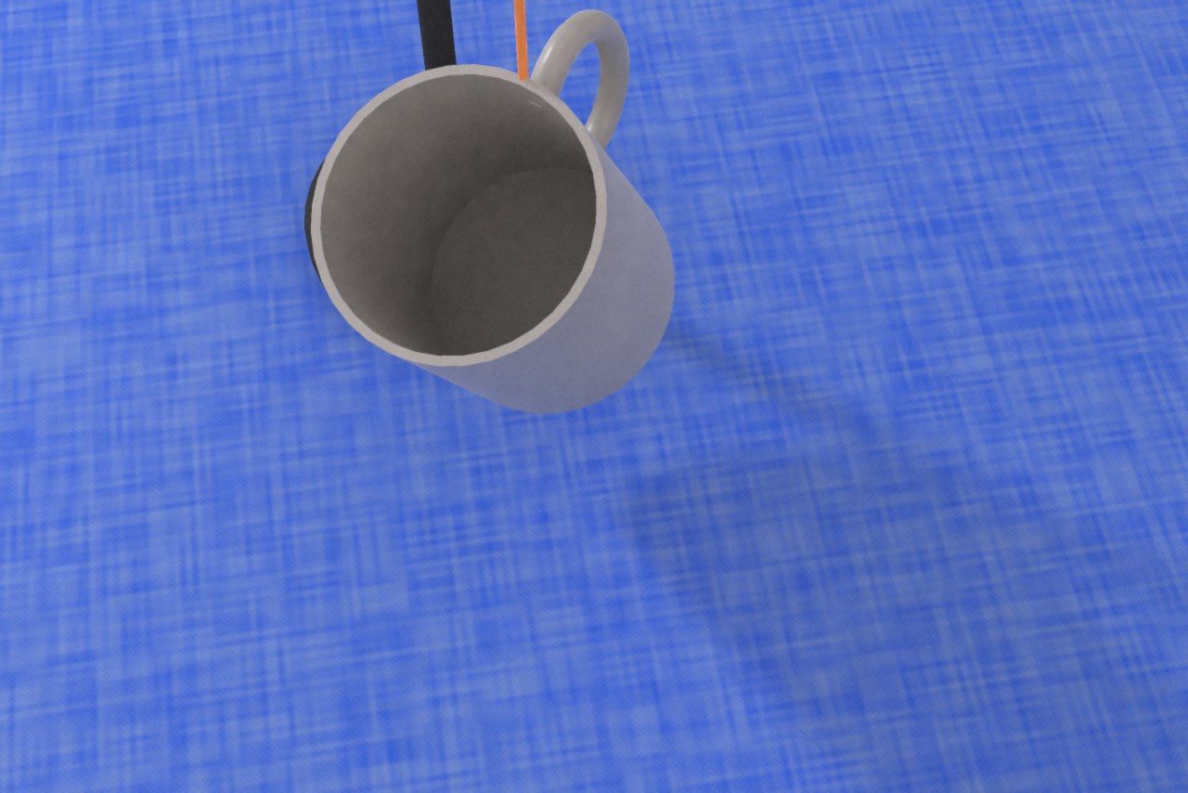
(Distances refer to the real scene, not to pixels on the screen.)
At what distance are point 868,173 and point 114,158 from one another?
31.2 centimetres

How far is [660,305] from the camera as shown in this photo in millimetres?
592

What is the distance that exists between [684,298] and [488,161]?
12.3 cm

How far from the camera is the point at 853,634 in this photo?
62.0 cm

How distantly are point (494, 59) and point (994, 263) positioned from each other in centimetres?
22.9

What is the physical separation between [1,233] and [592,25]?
0.981ft

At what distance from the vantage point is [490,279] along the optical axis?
622mm

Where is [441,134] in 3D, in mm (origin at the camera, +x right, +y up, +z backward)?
(-49, 84, -565)

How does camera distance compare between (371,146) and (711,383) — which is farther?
(711,383)

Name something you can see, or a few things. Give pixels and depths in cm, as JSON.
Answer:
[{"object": "mug", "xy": [497, 229], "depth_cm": 62.4}]

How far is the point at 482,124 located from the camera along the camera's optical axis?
56.9 centimetres

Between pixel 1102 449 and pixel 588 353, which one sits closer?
pixel 588 353

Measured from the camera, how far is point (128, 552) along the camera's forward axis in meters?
0.64

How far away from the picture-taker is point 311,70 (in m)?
0.76

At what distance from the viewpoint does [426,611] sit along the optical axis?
2.049 ft

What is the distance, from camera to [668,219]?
2.346ft

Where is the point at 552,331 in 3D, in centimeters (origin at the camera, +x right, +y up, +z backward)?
(-1.2, 1.9, -50.7)

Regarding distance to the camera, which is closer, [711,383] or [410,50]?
[711,383]
